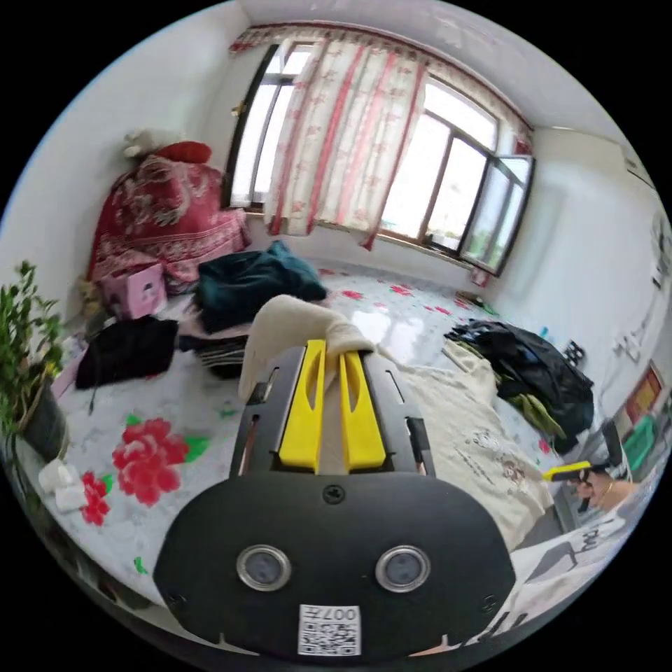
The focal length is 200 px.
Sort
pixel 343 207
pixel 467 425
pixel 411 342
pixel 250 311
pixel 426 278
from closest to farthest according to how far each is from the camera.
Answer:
1. pixel 250 311
2. pixel 467 425
3. pixel 411 342
4. pixel 343 207
5. pixel 426 278

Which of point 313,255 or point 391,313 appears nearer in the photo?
point 391,313

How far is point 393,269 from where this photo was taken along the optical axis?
1928 millimetres

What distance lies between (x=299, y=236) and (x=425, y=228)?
1.454m

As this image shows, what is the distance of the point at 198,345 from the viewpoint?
40.5cm

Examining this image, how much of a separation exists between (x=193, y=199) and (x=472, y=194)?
9.495 feet

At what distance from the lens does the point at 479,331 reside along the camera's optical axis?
943 mm

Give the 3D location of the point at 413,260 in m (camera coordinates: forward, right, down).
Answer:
(1.893, 0.803, -0.864)

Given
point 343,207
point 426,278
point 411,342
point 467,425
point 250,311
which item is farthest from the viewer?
point 426,278

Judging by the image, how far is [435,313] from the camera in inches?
55.63

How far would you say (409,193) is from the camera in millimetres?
1748

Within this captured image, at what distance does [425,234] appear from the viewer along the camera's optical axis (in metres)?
2.003

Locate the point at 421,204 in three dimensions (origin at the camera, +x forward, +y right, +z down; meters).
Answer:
(1.817, 0.967, -1.578)

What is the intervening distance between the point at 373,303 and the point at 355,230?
871mm

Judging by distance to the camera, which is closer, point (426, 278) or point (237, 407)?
point (237, 407)

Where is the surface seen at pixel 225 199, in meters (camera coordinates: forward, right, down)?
(1.113, -0.848, -1.077)

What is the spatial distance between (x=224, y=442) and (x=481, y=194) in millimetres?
3162

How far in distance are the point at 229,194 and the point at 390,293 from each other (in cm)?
150.2

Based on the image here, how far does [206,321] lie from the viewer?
14.82 inches

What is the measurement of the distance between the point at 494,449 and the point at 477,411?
0.158m

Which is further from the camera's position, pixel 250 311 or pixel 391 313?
pixel 391 313

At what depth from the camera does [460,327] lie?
1.202 metres

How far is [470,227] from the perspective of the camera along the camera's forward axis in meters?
1.877
